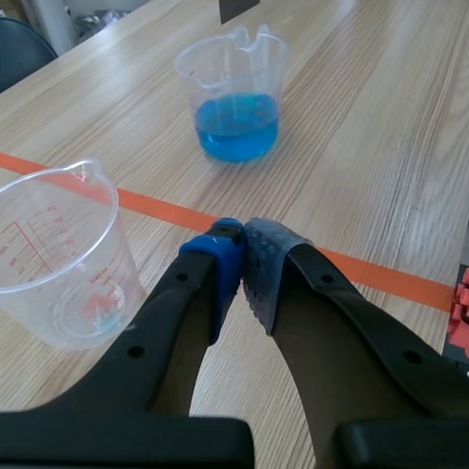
Q: What does the blue solution measure across?
A. 15 cm
B. 7 cm
C. 3 cm
D. 31 cm
A: B. 7 cm
Q: Report the depth value at the blue solution.
A. 32 cm
B. 22 cm
A: A. 32 cm
